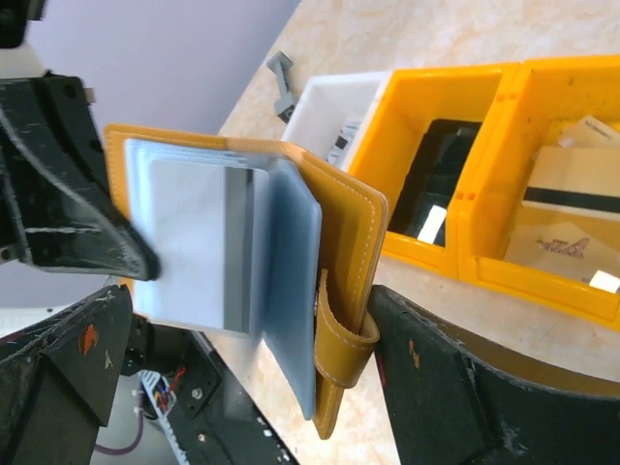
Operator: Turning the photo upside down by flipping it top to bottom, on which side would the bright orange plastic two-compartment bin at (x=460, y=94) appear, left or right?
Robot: right
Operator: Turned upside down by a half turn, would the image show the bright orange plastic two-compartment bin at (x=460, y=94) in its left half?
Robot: yes
